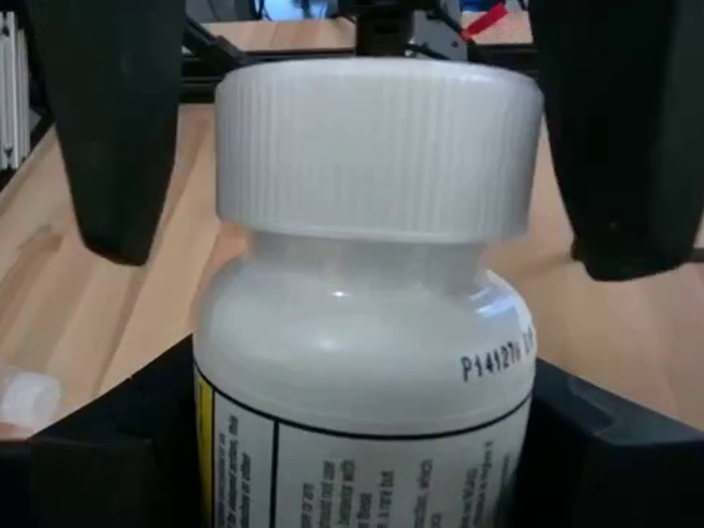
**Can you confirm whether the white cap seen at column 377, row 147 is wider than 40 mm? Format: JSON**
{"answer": false}

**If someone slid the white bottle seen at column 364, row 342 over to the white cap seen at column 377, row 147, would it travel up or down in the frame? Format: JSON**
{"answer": "up"}

